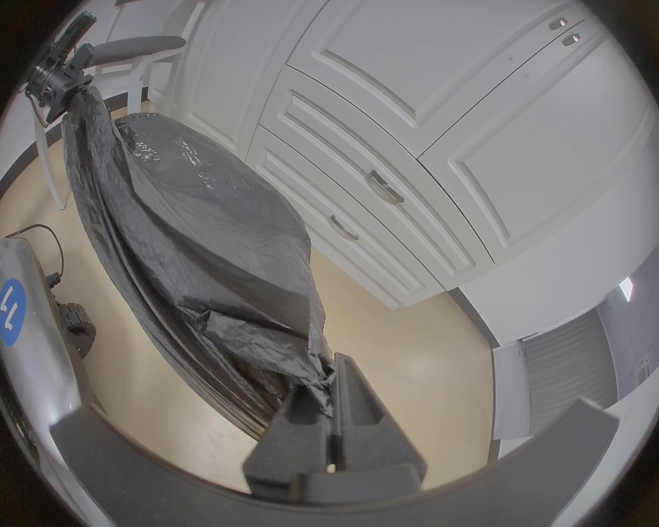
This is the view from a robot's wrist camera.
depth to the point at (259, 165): 49 centimetres
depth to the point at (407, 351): 72 centimetres
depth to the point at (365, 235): 53 centimetres
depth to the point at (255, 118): 38 centimetres
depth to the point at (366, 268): 63 centimetres
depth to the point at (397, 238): 50 centimetres
